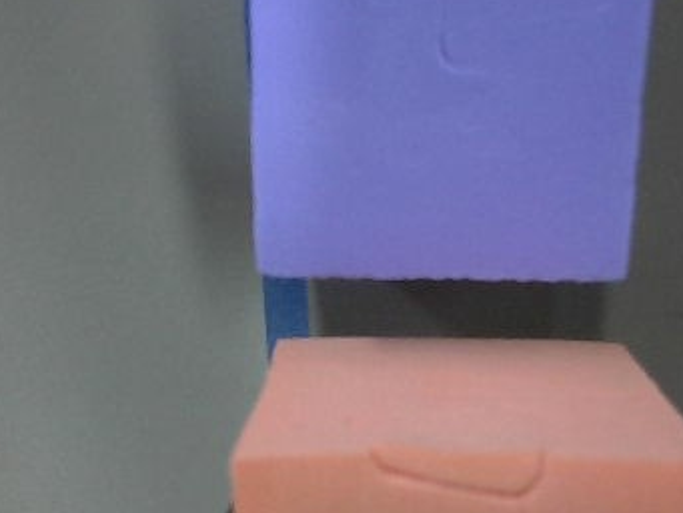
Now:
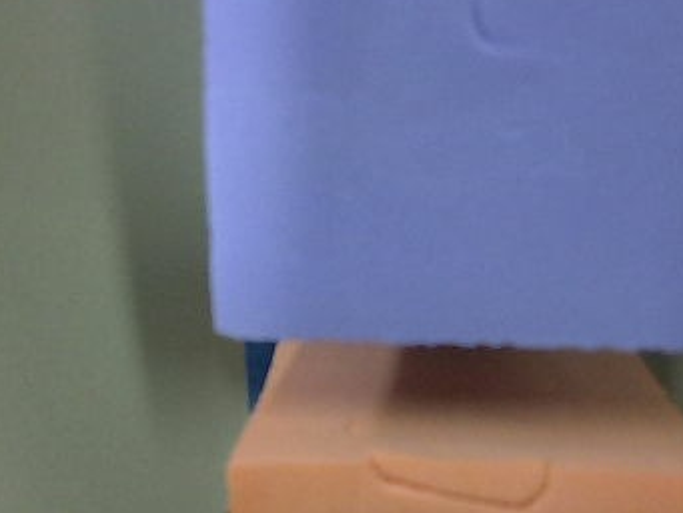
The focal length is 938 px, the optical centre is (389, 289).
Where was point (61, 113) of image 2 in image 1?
[116, 107]
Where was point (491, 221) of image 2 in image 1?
[455, 190]
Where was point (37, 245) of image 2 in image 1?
[96, 213]
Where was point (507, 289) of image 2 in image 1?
[466, 238]
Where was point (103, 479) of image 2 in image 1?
[149, 403]
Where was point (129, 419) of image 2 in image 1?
[171, 353]
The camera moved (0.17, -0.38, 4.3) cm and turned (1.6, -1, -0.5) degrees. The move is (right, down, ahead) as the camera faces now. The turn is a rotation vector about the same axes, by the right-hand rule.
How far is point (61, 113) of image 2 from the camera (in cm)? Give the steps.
Match in image 1: (116, 107)
Lens distortion: small
Without the rotation = (116, 107) rotated by (-1.6, 1, 0.5) degrees = (136, 133)
Parallax in x = 136 - 61 = 75 px
Pixels from centre = 136 - 389 = -253 px
Depth = (focal length * move right - pixels from centre * move ahead) / parallax = (938 * 0.17 - (-253) * 4.3) / 75 = (159.46 - (-1087.9)) / 75 = 1247.36 / 75 = 16.6 cm
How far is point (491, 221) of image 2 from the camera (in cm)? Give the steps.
Match in image 1: (455, 190)
Lens distortion: small
Without the rotation = (455, 190) rotated by (-1.6, 1, 0.5) degrees = (472, 217)
Parallax in x = 472 - 491 = -19 px
Pixels from centre = 472 - 389 = 83 px
Depth = (focal length * move right - pixels from centre * move ahead) / parallax = (938 * 0.17 - 83 * 4.3) / (-19) = (159.46 - 356.9) / (-19) = -197.44 / (-19) = 10.4 cm
